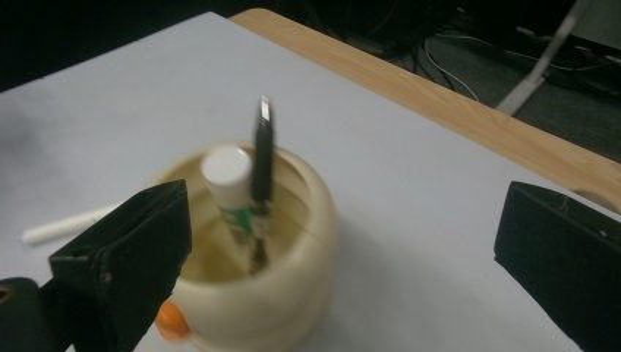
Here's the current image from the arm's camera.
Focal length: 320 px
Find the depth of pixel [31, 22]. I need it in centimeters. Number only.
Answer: 42.7
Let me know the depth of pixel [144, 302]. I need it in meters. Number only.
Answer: 0.066
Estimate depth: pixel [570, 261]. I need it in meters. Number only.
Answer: 0.065
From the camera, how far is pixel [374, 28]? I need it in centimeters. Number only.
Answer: 142.8
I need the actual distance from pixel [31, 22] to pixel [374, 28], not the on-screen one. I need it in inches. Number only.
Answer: 50.6
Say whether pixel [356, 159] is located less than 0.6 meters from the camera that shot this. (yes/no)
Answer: Yes.
